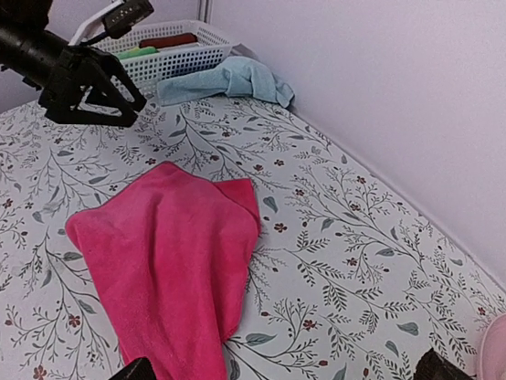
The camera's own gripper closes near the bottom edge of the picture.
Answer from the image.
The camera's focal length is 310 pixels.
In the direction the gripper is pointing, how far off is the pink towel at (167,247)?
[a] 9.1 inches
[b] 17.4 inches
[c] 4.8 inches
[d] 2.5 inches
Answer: a
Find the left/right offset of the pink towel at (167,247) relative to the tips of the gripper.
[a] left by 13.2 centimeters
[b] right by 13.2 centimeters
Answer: a
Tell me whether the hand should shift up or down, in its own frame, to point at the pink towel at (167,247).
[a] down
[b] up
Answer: a
